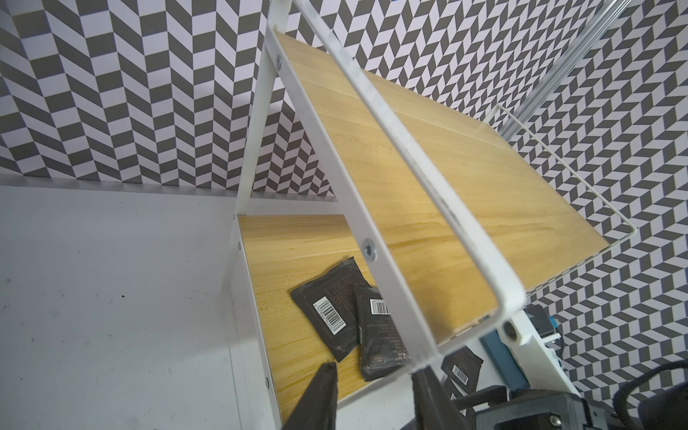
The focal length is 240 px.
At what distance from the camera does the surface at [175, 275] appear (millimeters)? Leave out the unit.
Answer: 357
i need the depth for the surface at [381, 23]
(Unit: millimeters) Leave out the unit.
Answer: 386
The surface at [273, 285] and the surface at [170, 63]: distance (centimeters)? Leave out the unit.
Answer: 31.4
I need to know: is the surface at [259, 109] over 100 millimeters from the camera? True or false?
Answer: true
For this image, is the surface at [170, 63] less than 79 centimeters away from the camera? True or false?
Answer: true
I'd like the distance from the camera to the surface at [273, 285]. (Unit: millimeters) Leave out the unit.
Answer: 239
